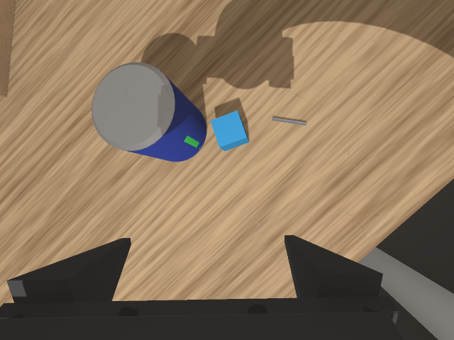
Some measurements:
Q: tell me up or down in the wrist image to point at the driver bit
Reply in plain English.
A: Up, toward the driver bit.
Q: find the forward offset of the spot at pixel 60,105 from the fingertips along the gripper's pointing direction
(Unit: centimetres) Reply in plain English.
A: About 25.6 cm along the axis.
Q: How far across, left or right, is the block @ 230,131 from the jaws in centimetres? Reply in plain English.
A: 1.3 cm right.
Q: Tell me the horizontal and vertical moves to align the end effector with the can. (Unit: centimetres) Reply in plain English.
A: Correction is 5.4 cm left and 4.5 cm up.
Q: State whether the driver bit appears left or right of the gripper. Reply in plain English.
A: I'd say right.
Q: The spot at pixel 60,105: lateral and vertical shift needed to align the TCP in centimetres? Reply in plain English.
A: The offset is 21.4 cm left and 4.1 cm up.
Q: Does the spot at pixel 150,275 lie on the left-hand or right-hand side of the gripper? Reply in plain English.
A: My answer: left.
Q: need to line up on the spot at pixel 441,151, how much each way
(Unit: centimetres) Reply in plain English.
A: Translate 22.9 cm right and 0.2 cm up.
